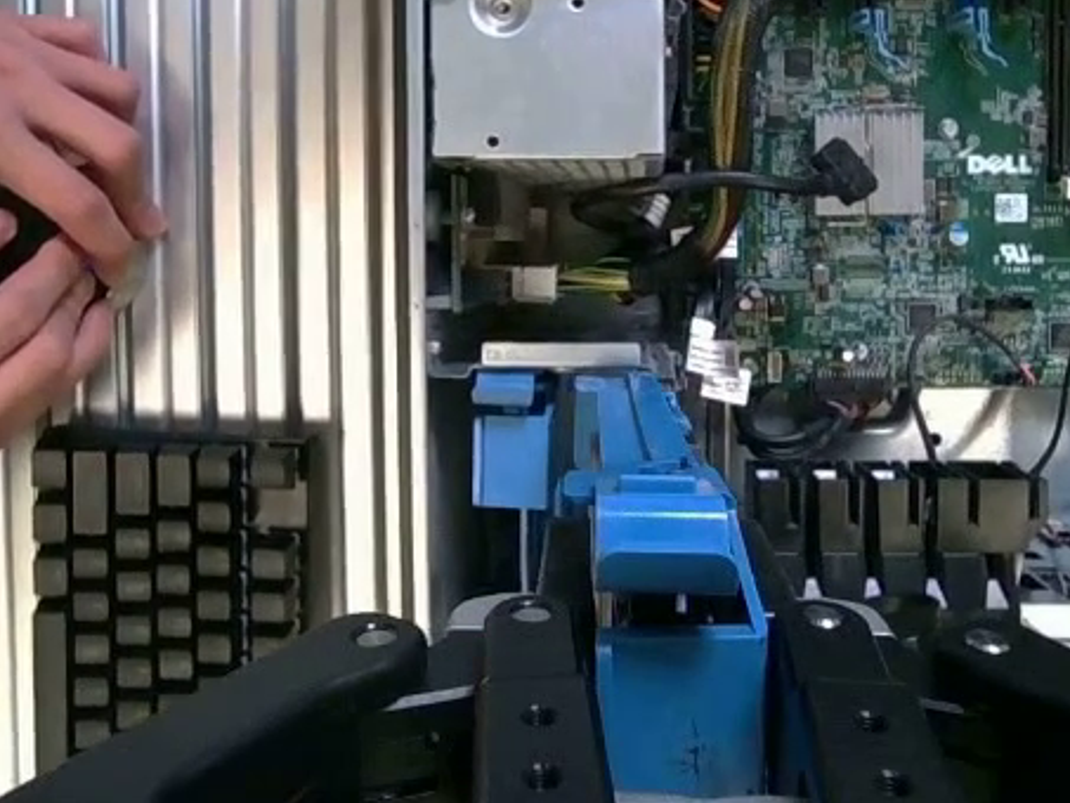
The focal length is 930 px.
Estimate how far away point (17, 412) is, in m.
0.360
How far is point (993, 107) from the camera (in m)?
0.388
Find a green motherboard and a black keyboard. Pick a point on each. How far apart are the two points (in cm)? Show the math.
Green motherboard: at (1023, 88), depth ≈ 38.7 cm
Black keyboard: at (168, 537), depth ≈ 39.9 cm
Offset across the image ≈ 41.0 cm
Depth offset = 39.9 − 38.7 = 1.2 cm
Total distance = √(offset across the image² + depth offset²) = √(41.0² + 1.2²) = 41.0 cm
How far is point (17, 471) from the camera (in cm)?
44.1
